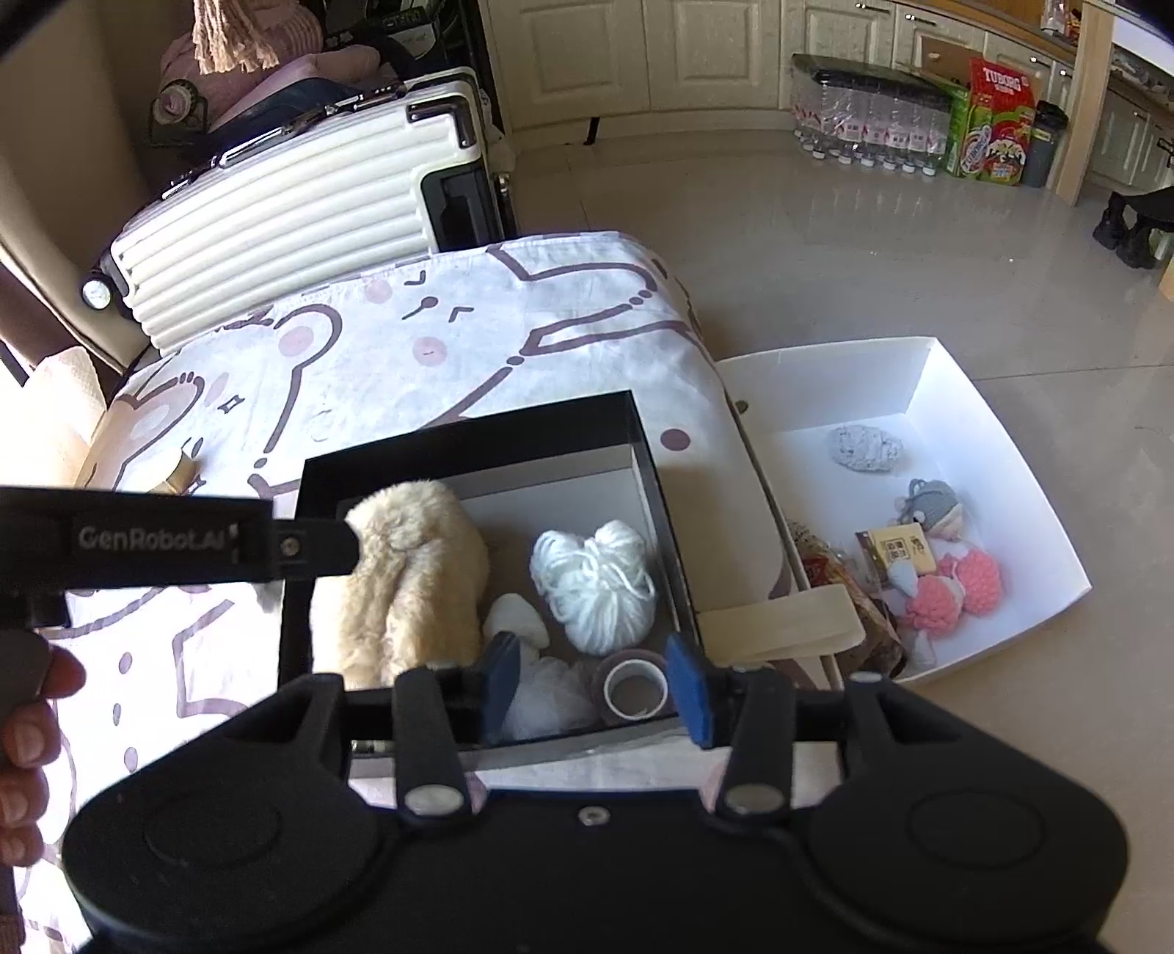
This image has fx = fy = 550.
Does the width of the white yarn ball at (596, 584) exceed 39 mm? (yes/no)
yes

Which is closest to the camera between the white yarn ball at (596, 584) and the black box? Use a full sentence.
From the camera's viewpoint, the closer of the white yarn ball at (596, 584) and the black box is the white yarn ball.

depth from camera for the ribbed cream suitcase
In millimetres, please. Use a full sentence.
The ribbed cream suitcase lies at roughly 445 mm from the camera.

